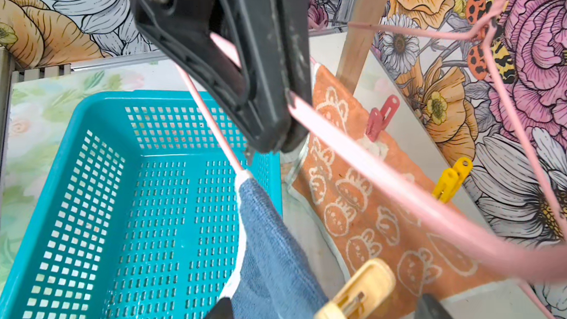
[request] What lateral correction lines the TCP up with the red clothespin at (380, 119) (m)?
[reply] Right by 0.048 metres
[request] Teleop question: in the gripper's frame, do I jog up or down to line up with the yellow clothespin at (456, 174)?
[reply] Down
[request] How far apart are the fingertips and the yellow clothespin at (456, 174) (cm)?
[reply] About 16.8 centimetres
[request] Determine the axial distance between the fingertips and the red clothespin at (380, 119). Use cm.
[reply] About 18.2 centimetres
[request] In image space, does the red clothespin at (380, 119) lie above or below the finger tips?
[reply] Above
